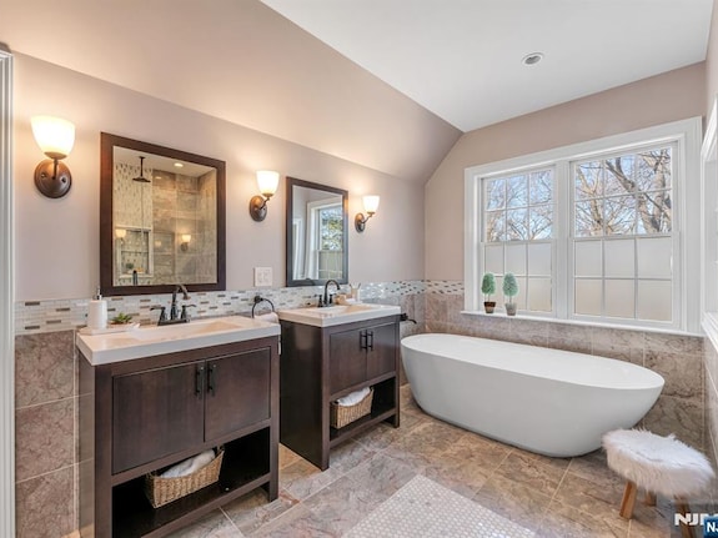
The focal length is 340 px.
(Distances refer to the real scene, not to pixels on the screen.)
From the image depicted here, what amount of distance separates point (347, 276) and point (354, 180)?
2.99 ft

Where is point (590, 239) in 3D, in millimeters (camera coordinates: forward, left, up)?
(3002, -2005, 260)

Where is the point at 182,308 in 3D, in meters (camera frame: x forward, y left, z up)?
(2.01, 1.06, -0.24)

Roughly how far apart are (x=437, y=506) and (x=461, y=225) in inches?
103

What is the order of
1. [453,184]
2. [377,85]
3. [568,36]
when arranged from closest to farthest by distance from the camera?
1. [568,36]
2. [377,85]
3. [453,184]

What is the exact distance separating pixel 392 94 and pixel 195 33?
1.50 meters

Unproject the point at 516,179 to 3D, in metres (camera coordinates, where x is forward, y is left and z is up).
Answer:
(3.43, -1.57, 0.90)

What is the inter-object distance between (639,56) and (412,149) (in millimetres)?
1740

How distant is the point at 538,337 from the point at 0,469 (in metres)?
3.61

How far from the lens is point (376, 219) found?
3421 mm

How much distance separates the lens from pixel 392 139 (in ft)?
10.3

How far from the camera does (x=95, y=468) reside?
1359 millimetres

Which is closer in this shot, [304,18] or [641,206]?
[304,18]

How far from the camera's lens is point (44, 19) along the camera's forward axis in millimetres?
1480

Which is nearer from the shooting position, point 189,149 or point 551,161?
point 189,149

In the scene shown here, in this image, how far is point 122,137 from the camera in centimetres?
182

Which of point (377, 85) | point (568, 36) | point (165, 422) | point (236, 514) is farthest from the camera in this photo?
point (377, 85)

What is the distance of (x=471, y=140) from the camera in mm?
3574

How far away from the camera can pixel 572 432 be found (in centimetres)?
224

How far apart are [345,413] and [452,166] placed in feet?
9.04

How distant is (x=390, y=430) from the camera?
275 cm

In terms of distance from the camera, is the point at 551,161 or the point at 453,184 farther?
the point at 453,184

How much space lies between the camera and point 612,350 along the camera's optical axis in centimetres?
272
